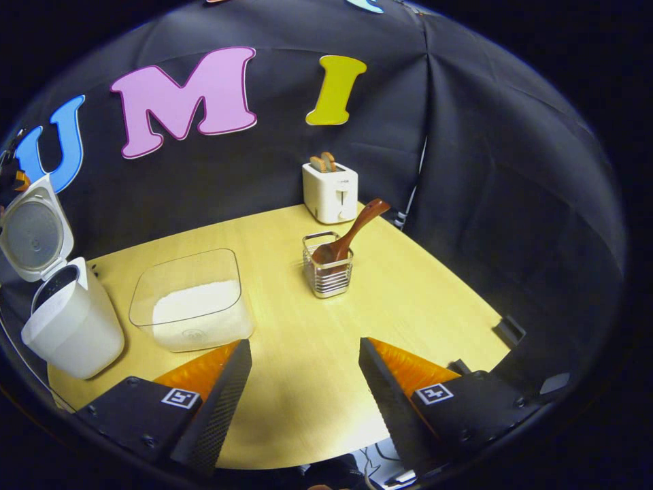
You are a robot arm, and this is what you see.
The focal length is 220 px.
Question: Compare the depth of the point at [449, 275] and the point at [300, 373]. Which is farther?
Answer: the point at [449, 275]

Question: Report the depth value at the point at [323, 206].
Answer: 620 mm

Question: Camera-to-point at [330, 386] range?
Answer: 259 mm

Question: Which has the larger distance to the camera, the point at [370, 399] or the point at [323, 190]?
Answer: the point at [323, 190]

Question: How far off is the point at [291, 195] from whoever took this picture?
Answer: 743 mm

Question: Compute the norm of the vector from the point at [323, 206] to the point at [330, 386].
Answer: 509 mm

